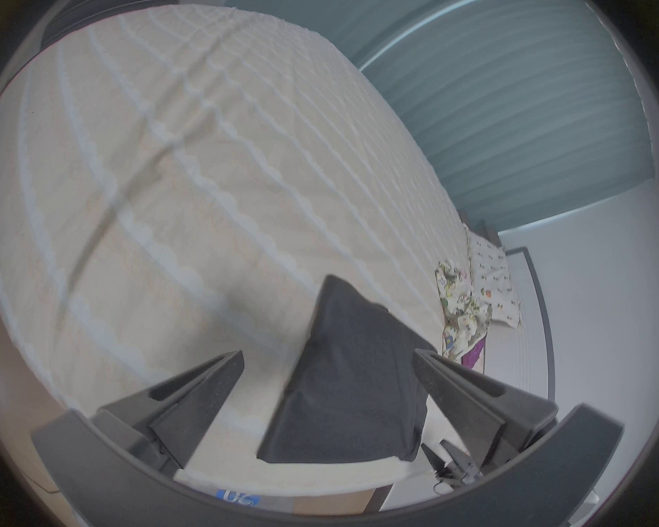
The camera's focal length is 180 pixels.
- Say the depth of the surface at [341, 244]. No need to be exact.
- 256 mm
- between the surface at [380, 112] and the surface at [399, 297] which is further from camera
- the surface at [380, 112]
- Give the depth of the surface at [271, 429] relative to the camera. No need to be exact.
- 125 mm
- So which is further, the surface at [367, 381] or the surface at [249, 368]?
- the surface at [367, 381]
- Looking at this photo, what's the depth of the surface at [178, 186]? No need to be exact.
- 133 mm
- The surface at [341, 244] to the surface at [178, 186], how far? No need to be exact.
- 203 mm
